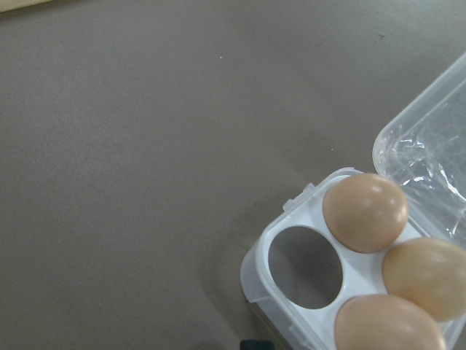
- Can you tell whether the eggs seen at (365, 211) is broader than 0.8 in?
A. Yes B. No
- A
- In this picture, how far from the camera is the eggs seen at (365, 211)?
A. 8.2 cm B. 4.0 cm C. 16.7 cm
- C
